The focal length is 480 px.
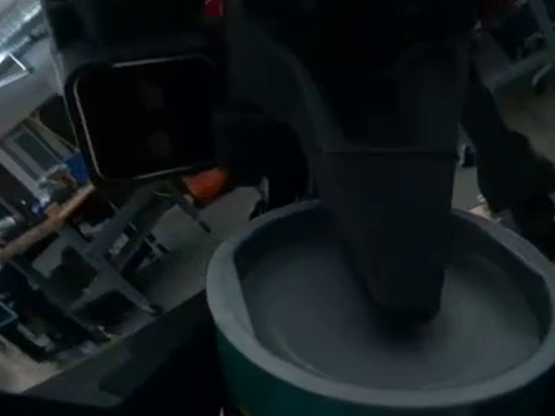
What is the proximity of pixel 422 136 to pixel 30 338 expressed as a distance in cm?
427.8

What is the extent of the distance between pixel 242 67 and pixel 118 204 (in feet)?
13.08

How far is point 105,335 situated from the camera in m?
3.77

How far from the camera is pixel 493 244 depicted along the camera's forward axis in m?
0.09

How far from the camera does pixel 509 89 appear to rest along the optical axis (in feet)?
9.80

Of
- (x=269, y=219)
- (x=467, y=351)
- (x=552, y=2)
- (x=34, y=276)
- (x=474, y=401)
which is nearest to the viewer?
(x=474, y=401)

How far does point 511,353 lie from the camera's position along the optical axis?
80 millimetres

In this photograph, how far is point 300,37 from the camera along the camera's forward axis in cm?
10.9

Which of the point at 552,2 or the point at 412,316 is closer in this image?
the point at 412,316

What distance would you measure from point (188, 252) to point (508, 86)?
278.4cm

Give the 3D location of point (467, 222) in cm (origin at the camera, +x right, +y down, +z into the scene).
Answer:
(4.1, 0.3, 9.8)

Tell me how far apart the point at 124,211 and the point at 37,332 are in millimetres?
1100

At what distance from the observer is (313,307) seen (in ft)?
0.31

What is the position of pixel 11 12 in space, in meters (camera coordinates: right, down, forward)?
(-2.370, -1.752, 4.676)

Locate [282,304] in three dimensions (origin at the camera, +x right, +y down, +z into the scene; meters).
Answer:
(0.001, 0.019, 0.094)

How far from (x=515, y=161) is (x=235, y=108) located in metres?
0.48

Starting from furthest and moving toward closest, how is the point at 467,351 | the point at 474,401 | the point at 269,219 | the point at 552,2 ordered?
the point at 552,2 → the point at 269,219 → the point at 467,351 → the point at 474,401

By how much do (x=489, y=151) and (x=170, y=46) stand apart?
471 millimetres

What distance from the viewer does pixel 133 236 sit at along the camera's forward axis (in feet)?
13.00

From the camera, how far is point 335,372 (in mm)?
81

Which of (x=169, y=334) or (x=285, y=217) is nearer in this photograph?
(x=169, y=334)

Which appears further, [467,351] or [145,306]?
[145,306]

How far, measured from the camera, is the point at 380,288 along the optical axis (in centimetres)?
8.3
